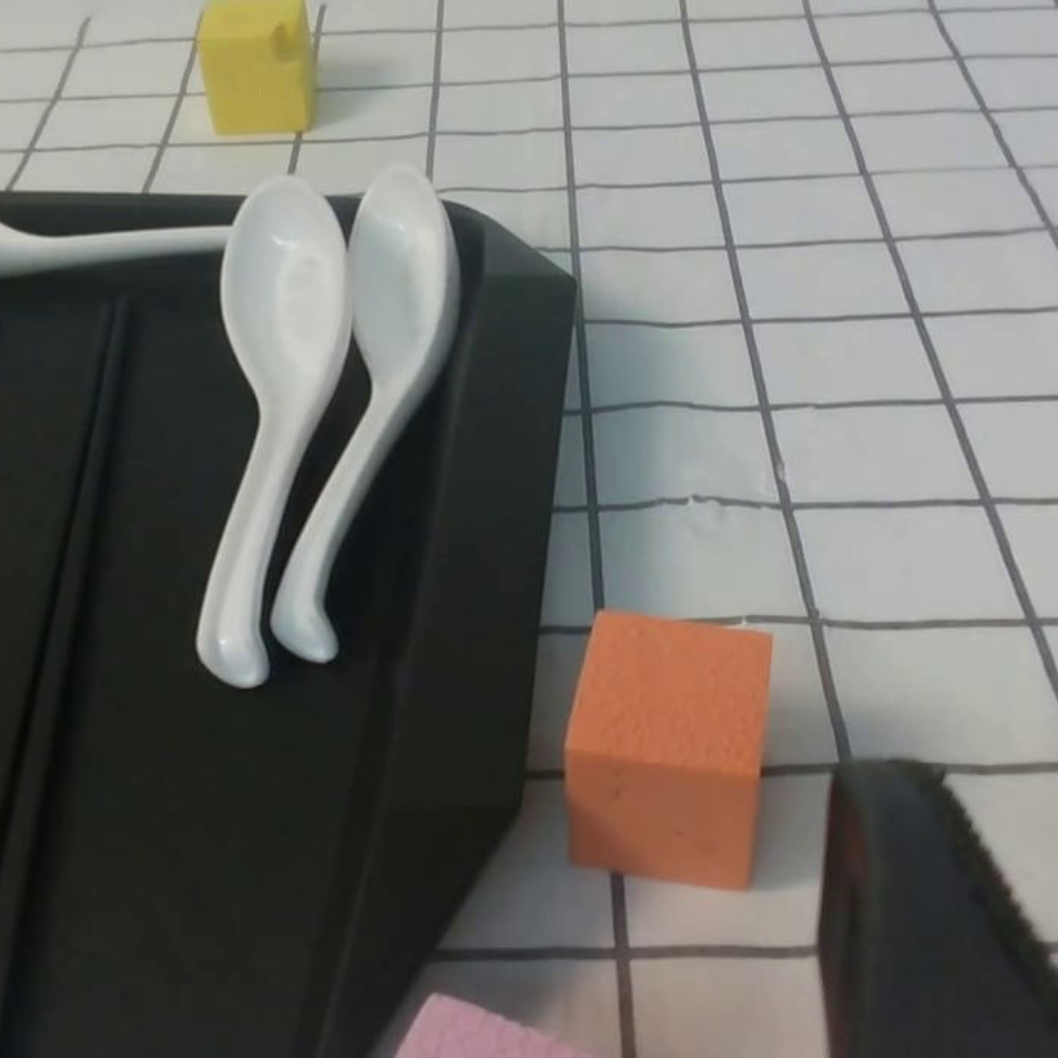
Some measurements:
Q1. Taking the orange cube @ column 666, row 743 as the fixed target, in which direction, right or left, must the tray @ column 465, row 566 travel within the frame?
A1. Right

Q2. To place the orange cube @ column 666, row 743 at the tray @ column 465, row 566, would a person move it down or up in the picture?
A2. Up

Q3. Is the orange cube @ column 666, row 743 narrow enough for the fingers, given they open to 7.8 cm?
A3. Yes

